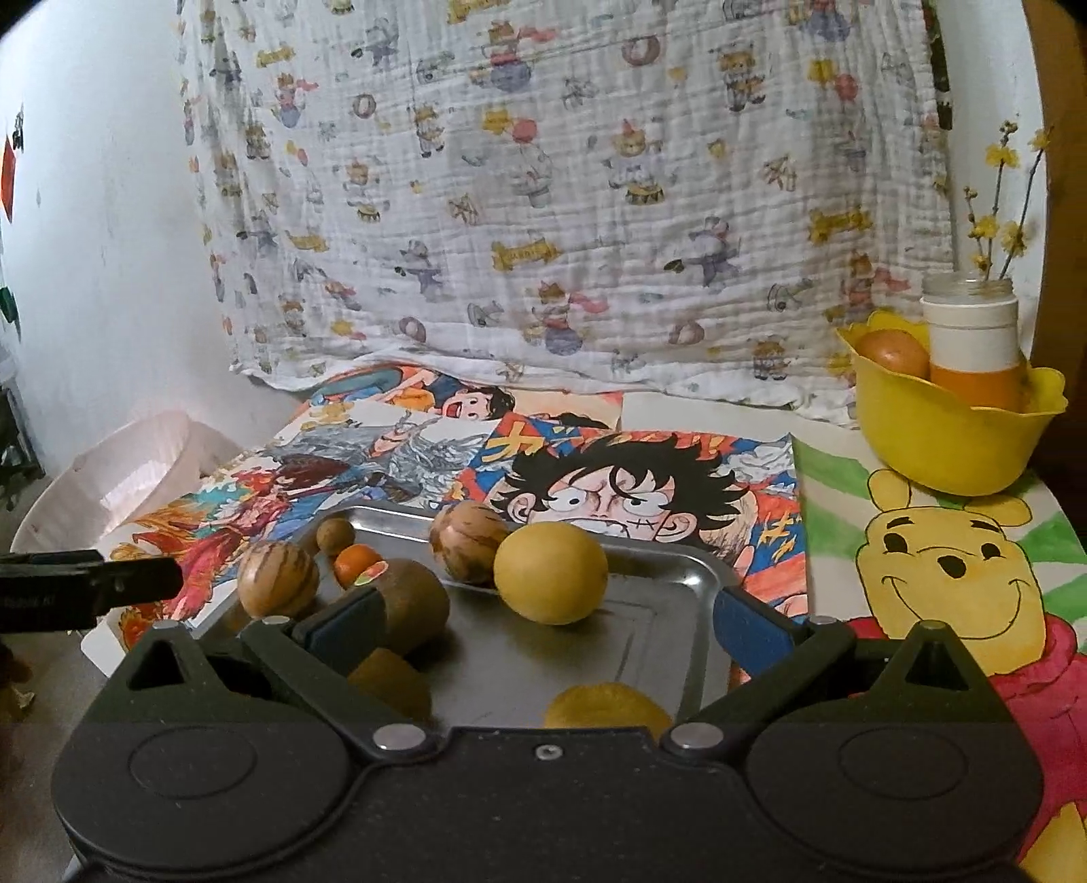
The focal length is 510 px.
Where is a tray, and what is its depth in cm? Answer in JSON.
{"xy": [496, 666], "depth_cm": 25.2}
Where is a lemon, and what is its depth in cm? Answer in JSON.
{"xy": [549, 565], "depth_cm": 25.5}
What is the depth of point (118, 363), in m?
0.964
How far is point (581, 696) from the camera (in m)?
0.175
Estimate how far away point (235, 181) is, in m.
0.553
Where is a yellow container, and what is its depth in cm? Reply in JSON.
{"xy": [949, 445], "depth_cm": 28.1}
